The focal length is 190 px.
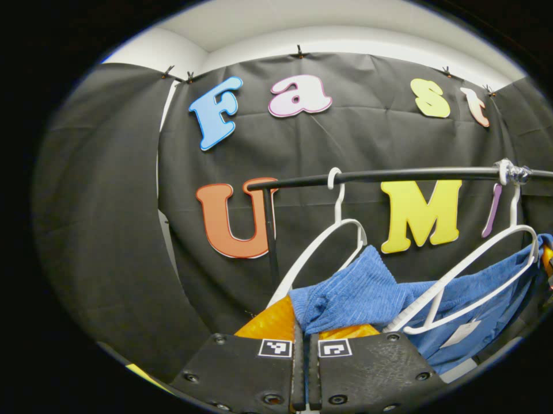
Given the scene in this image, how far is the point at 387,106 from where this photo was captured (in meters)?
0.460

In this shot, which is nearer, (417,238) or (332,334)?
(332,334)

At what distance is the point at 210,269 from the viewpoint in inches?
24.10

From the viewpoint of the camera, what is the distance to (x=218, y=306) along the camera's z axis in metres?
0.626

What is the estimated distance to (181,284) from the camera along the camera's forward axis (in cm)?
65.3

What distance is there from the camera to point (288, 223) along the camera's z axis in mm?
547

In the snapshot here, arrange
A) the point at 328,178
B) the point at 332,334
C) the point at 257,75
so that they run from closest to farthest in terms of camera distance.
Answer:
the point at 332,334, the point at 328,178, the point at 257,75

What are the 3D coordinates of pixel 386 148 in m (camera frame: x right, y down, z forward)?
(0.332, -0.215, 0.473)

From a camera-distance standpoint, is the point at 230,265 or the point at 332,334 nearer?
the point at 332,334

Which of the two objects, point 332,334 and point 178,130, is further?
point 178,130

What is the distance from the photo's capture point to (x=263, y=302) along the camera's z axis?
58.0cm

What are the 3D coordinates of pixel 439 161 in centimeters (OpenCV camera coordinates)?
(54.5, -18.9, 42.8)

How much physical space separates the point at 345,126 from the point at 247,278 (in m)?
0.650

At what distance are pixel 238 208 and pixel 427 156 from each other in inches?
25.97

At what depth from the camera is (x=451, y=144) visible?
0.404m

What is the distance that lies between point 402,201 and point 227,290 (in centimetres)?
69.7

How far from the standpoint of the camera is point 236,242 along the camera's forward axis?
579mm

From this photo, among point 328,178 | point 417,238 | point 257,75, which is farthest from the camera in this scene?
point 257,75

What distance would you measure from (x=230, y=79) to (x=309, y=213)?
0.698 m

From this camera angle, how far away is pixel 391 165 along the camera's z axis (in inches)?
18.67

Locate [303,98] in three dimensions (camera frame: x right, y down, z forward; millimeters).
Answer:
(74, -418, 521)

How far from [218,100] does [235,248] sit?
62.8 centimetres

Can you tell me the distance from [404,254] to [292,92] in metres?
0.741
